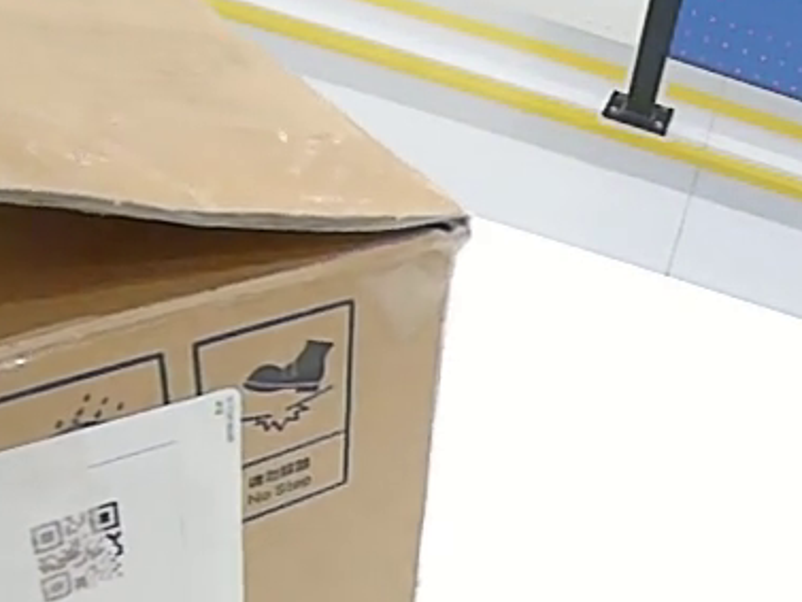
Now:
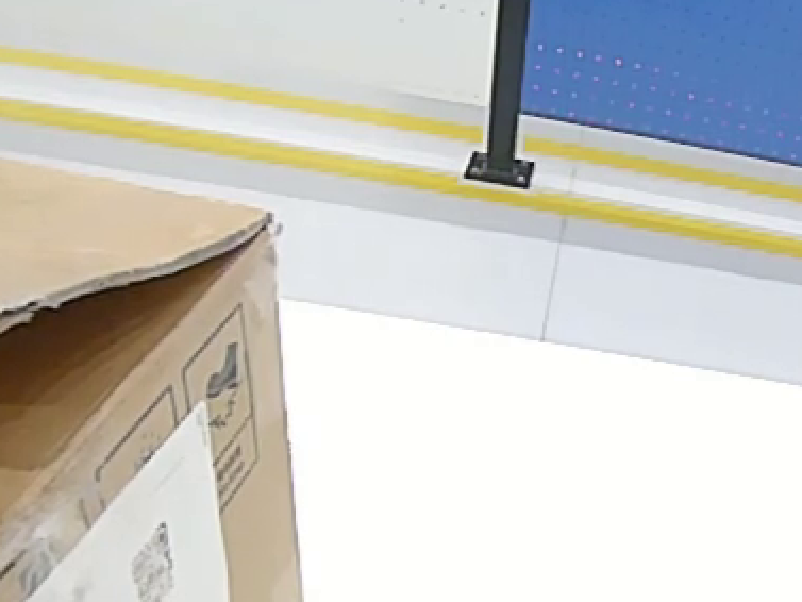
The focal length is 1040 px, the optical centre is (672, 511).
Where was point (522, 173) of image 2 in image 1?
[660, 119]
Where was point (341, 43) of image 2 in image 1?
out of view
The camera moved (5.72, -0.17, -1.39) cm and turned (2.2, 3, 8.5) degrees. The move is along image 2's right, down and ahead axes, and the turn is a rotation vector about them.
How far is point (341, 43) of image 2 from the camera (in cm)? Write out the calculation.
Match in image 1: out of view, so can't triangulate
Estimated depth ~ 209.3 cm
